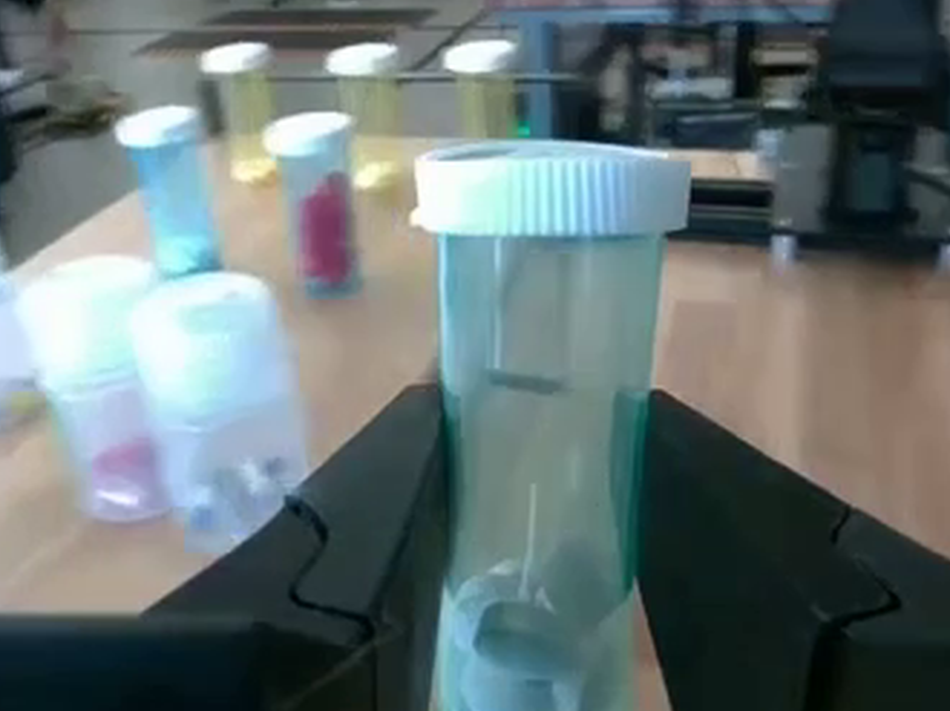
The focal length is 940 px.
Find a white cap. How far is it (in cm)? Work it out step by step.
Position in the image: (496, 188)
Edges: (418, 188), (689, 188)
Size in pixels = 689 - 418 = 271 px
True size ≈ 2.6 cm
Distance = focal length * true size / size in pixels = 940 * 2.6 / 271 = 9.0 cm
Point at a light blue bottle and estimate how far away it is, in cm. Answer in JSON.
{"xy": [156, 133], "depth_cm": 33.4}
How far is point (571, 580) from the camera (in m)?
0.095
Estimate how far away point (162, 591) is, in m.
0.211
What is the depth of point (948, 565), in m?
0.066
